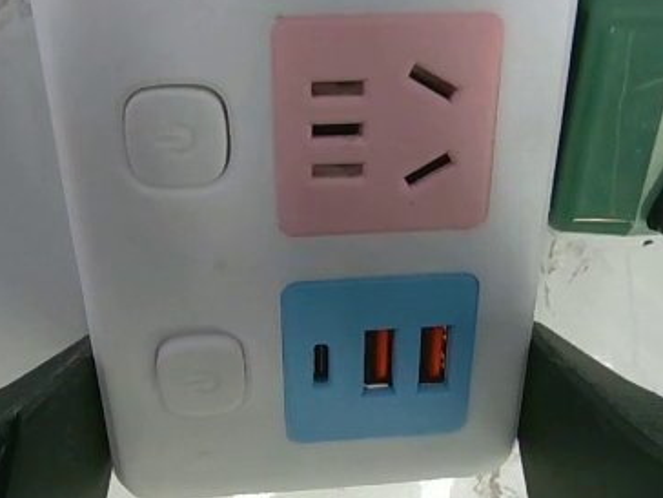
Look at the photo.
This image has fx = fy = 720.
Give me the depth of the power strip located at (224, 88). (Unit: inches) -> around 3.9 inches
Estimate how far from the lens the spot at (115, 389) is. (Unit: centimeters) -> around 12.1 centimeters
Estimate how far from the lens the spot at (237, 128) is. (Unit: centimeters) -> around 10.2 centimeters
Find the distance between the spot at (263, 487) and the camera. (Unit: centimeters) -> around 13.6 centimeters
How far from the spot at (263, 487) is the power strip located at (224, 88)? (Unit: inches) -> around 3.0 inches
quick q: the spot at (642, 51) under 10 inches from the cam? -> yes
